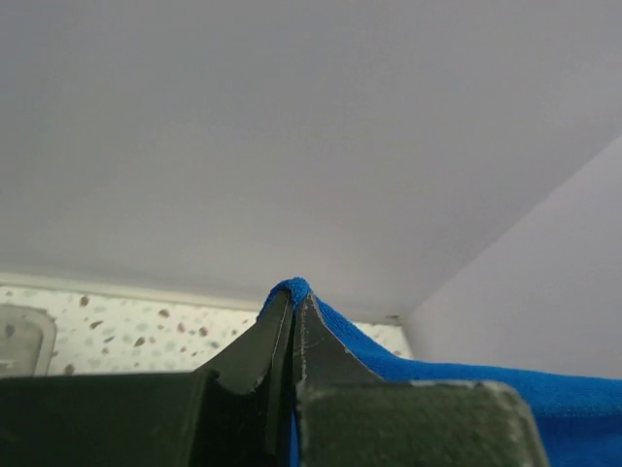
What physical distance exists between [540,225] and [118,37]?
0.798 meters

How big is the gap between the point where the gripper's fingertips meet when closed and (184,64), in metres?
0.393

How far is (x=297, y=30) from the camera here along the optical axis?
1.431 feet

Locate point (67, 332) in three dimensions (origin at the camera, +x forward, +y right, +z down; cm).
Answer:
(57.9, -38.6, 14.7)

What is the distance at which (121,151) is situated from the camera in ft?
1.640

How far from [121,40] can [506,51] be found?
0.482 m

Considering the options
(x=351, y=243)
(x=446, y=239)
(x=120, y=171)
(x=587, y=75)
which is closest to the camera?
(x=120, y=171)

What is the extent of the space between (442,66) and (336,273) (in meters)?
0.457

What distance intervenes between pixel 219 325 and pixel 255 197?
10.78 inches

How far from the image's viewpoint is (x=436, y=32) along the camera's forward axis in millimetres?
472

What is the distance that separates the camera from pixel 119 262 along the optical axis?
653mm

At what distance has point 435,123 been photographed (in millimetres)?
575

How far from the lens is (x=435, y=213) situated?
2.413 feet

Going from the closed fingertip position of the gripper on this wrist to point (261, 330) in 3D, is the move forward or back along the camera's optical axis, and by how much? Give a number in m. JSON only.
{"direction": "back", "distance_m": 0.046}

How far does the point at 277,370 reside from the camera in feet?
0.259

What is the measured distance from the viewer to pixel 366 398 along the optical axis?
3.2 centimetres

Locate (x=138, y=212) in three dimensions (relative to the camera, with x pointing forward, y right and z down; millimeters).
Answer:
(582, -276, -37)

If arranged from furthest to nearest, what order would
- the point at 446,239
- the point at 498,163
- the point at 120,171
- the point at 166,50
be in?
the point at 446,239, the point at 498,163, the point at 120,171, the point at 166,50

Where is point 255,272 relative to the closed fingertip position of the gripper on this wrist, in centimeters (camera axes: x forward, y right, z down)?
(60.8, -11.5, 4.8)

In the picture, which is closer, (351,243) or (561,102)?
(561,102)

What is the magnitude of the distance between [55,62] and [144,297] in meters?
0.407

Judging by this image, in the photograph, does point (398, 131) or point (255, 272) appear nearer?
point (398, 131)

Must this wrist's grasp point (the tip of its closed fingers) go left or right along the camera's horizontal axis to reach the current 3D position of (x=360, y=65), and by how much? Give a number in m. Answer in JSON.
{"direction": "right", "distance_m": 0.063}

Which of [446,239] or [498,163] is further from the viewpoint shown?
[446,239]

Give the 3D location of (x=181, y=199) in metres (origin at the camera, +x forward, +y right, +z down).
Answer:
(0.581, -0.209, -0.056)

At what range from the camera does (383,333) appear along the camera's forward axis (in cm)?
94.0

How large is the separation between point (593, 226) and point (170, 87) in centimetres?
75.0
